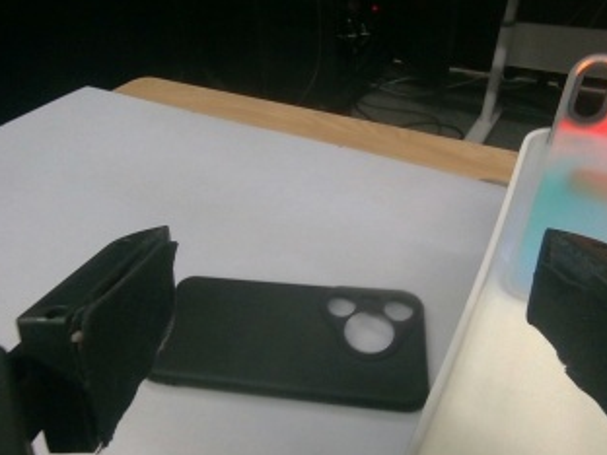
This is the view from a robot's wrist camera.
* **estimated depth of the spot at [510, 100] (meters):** 1.81
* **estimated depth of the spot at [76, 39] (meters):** 1.20
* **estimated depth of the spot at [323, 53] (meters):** 1.52
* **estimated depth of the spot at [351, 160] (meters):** 0.41
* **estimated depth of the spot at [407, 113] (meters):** 1.78
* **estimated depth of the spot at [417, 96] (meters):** 1.89
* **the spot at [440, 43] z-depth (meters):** 1.55
